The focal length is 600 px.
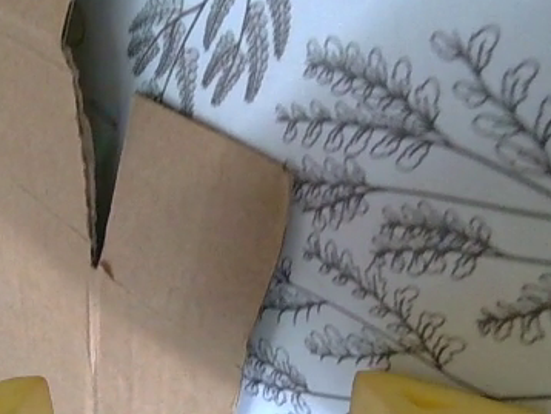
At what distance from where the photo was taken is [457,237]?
0.080 metres

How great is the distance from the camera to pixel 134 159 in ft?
0.371

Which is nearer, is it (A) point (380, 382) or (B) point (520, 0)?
(B) point (520, 0)

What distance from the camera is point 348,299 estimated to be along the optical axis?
96 mm

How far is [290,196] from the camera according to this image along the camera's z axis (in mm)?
94

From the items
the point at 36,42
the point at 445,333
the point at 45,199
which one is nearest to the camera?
the point at 445,333

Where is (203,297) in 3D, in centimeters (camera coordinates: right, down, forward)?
(-1.4, 1.7, 11.6)

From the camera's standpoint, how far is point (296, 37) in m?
0.083

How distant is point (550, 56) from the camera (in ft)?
0.215

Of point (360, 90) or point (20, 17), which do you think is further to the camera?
point (20, 17)

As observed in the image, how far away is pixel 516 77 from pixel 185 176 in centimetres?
5.7

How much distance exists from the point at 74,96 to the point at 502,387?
0.086 m

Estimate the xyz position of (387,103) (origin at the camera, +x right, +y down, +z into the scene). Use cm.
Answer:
(1.4, -1.3, 7.9)

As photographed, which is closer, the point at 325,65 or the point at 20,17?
the point at 325,65

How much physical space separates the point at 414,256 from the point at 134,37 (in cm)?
5.9

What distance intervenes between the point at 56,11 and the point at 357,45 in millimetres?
60

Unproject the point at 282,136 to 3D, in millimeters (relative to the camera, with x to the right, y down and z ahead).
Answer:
(1, -11, 91)

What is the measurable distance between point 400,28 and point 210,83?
1.33 inches

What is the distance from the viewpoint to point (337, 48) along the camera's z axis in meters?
0.080

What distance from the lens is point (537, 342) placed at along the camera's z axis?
0.260ft

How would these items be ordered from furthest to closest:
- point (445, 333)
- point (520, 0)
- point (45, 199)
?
point (45, 199)
point (445, 333)
point (520, 0)

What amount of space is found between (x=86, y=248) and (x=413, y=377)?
7.5cm

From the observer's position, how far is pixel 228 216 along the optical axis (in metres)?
0.103
